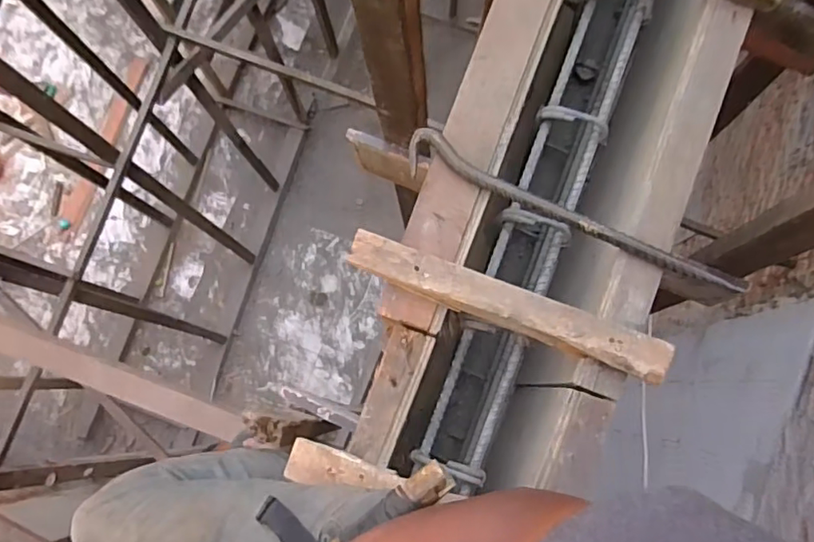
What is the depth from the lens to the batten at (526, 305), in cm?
59.9
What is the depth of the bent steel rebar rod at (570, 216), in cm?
60.5
